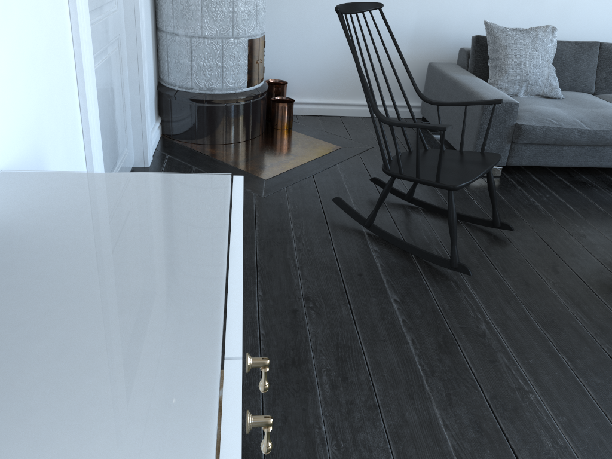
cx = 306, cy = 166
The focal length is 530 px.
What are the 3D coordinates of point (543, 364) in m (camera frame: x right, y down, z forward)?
(0.80, 0.67, 1.77)

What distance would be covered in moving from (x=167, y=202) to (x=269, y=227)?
804 centimetres

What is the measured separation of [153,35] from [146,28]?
246 mm

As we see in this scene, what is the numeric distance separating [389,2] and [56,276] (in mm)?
7861

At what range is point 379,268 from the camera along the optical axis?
224 cm

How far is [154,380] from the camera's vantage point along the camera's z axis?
870 centimetres

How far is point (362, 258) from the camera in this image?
7.54ft

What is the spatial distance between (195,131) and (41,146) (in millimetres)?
1907

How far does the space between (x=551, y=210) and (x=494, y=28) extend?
1.32 metres

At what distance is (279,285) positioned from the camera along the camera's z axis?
6.82ft

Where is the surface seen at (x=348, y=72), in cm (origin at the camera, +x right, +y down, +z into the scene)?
(32, -72, 404)

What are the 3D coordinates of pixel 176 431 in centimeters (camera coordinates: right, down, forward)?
(-204, 417, 830)

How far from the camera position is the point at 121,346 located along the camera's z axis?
29.2 feet

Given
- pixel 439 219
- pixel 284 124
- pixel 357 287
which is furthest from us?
pixel 284 124

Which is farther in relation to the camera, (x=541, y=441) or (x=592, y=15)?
(x=592, y=15)

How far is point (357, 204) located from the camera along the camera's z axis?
109 inches

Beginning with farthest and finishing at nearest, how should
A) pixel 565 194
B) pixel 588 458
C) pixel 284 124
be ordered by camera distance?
pixel 284 124 → pixel 565 194 → pixel 588 458

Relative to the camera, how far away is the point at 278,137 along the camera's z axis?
3.61 meters

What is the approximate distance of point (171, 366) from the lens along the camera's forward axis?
349 inches

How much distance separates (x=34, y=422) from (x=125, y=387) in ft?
4.37

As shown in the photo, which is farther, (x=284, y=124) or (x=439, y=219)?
(x=284, y=124)

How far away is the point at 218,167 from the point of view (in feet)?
10.2

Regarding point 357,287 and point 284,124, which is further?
point 284,124
